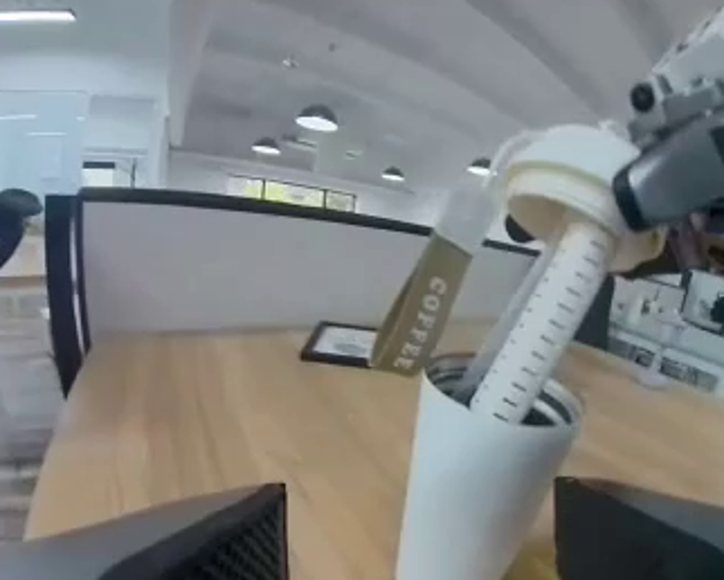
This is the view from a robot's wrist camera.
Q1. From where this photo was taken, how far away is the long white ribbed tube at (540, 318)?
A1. 0.123 m

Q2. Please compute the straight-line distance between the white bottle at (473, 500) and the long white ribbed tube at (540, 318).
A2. 0.090 m

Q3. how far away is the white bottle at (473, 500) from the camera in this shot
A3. 0.132 m

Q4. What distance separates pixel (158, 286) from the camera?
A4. 0.614 m

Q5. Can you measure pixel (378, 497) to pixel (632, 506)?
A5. 0.281 m

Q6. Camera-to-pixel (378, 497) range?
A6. 0.282 m

